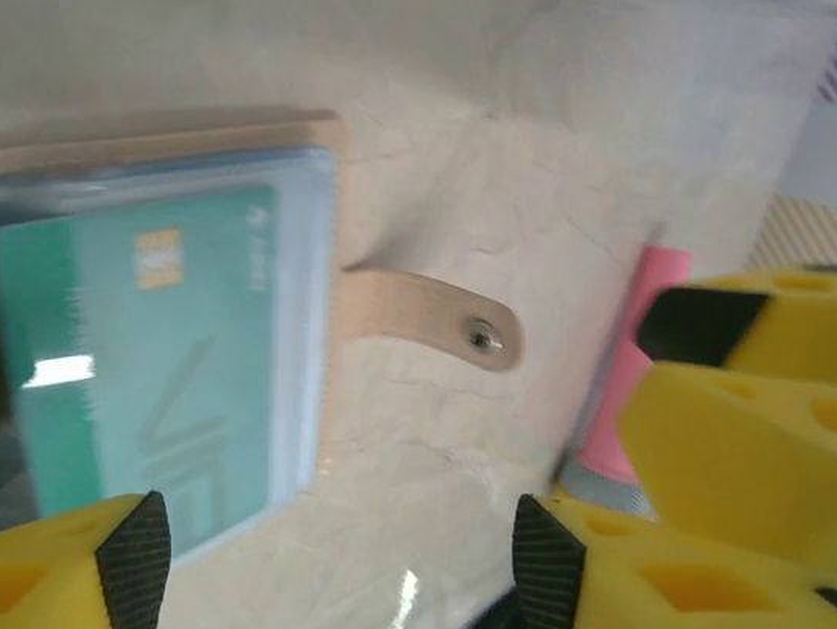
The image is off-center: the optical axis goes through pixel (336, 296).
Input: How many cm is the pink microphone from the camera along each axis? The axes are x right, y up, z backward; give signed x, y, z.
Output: (15.1, -10.4, -34.9)
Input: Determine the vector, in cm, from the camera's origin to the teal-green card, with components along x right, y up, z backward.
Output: (-3.7, -0.2, -11.3)
